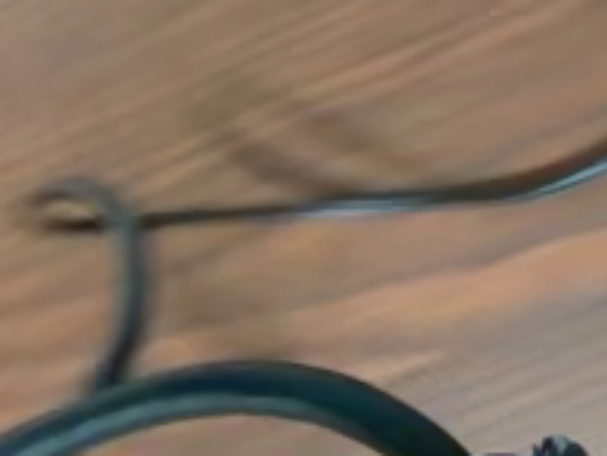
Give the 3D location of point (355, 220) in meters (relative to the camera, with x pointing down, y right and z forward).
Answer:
(-0.002, 0.016, 0.291)

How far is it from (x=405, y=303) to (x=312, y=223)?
1.46 inches

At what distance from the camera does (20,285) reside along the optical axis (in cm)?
34.8

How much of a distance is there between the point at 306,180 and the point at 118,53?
81mm

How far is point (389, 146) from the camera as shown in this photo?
287mm

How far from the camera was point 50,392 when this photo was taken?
33.9cm

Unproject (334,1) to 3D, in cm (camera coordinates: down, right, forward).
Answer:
(-6.8, 1.0, 29.8)

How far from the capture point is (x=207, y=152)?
1.037ft

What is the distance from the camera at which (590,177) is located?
259mm

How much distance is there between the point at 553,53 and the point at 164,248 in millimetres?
134

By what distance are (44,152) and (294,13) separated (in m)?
0.099

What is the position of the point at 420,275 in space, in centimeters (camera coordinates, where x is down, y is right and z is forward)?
(1.3, 3.4, 28.1)

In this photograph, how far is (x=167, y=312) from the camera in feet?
1.050

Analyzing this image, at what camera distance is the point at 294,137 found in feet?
0.991

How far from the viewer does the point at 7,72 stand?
35.5 centimetres

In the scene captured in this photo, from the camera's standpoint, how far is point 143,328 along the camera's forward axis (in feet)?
1.063

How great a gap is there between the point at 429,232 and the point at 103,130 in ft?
0.385
